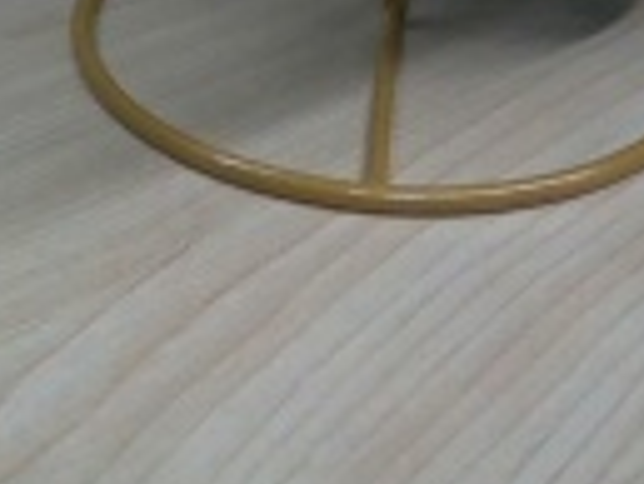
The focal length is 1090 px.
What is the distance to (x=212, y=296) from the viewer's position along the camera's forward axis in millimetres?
199

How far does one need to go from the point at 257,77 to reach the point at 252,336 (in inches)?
3.35

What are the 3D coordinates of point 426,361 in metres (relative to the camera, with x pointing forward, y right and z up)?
(0.189, 0.018, -0.021)

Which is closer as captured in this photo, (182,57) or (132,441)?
(132,441)

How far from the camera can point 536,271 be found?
20.6 cm

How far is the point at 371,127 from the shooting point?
0.783ft

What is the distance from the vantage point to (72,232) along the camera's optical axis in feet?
0.69

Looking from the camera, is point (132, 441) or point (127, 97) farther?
point (127, 97)

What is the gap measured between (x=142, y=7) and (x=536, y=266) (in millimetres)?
131

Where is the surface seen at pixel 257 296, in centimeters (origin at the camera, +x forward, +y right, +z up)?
(20.0, -1.2, -1.0)

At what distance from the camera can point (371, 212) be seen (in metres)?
0.22

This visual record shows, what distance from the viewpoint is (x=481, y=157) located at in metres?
0.23

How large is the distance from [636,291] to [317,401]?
2.59 inches

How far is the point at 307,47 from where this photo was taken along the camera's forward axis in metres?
0.27

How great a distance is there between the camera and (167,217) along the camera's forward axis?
21.6cm

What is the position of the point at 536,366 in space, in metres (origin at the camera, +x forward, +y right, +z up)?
(0.188, 0.037, -0.021)

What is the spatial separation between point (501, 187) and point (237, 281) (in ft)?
0.19

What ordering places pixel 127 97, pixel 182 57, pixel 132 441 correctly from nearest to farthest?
pixel 132 441 < pixel 127 97 < pixel 182 57

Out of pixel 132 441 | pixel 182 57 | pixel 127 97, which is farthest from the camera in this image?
pixel 182 57

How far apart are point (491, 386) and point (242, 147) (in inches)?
3.17

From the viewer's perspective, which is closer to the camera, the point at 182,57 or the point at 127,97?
the point at 127,97

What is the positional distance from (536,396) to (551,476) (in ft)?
0.06

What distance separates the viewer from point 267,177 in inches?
8.70
